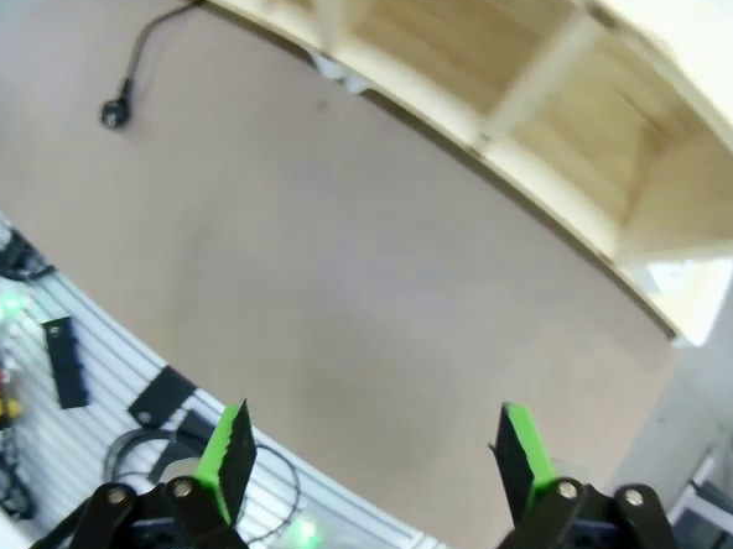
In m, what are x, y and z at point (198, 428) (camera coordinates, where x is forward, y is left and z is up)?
(0.623, 0.255, -0.234)

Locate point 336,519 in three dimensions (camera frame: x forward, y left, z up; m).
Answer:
(0.627, 0.046, -0.383)

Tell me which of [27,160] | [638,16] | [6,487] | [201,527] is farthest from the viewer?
[6,487]

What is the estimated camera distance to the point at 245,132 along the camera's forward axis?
50.6 cm

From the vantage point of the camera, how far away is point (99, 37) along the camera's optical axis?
1.638 feet

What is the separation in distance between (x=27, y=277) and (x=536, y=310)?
2.548ft

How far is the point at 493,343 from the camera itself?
51.4 cm

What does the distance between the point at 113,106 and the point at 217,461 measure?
0.52 meters

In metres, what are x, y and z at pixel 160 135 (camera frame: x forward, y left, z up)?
(0.500, 0.255, 0.175)

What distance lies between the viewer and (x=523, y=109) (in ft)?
1.08

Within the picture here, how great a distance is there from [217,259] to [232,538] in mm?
453

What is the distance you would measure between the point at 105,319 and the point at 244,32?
1.561 ft

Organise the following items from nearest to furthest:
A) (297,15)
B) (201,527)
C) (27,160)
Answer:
(201,527), (297,15), (27,160)

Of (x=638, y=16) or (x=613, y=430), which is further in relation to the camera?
(x=613, y=430)

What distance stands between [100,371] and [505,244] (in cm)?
63.6

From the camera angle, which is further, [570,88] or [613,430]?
[613,430]

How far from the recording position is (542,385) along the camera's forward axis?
1.694 ft

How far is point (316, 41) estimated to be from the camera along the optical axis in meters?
0.44

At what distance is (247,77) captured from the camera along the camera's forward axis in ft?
1.67

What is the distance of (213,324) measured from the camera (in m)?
0.50

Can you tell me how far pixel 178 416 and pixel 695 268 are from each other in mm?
769

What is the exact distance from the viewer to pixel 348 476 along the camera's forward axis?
0.50 metres

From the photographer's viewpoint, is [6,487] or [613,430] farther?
[6,487]
